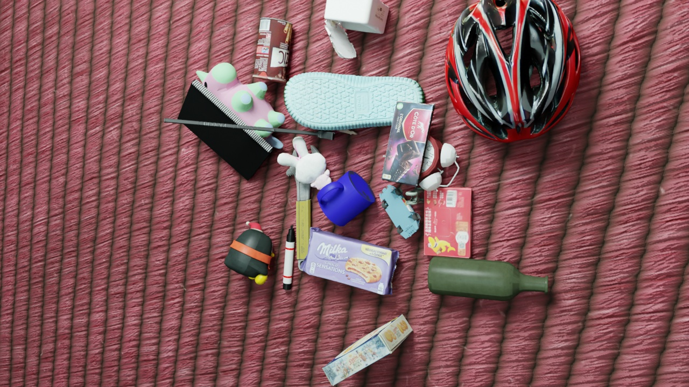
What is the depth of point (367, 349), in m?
0.946
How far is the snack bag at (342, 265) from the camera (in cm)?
101.3
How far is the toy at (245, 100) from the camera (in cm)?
106.1
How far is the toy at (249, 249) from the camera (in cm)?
108.8
